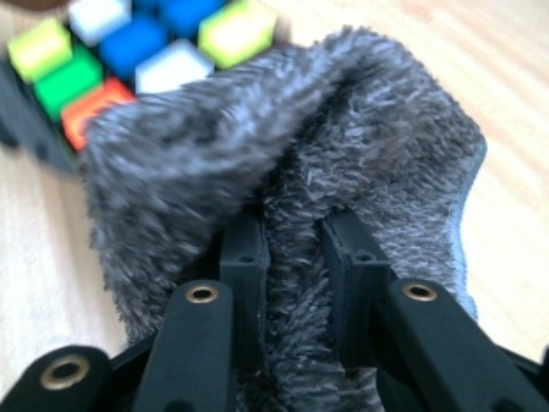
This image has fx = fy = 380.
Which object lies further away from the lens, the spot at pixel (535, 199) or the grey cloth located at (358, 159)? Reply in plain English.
The spot at pixel (535, 199) is further away.

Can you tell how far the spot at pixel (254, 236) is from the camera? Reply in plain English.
Roughly 3.2 in from the viewpoint.

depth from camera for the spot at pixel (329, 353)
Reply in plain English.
Looks like 3.4 in.

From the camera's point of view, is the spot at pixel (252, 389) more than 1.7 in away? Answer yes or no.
yes

